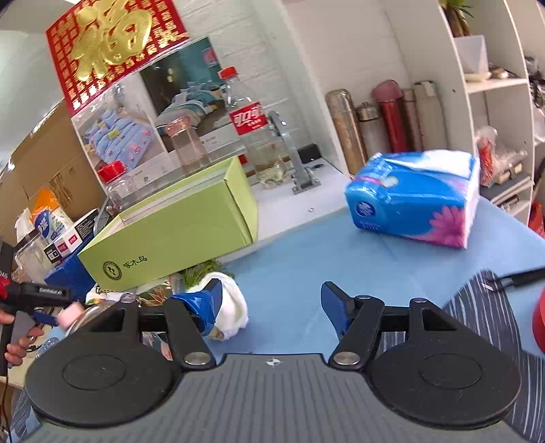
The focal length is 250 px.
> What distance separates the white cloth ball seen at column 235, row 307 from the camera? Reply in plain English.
The white cloth ball seen at column 235, row 307 has a depth from the camera of 19.6 centimetres.
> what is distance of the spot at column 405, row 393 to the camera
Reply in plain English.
The picture puts the spot at column 405, row 393 at a depth of 4.0 centimetres.
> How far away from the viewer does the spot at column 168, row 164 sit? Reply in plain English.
Measured from the camera, the spot at column 168, row 164 is 54.8 centimetres away.
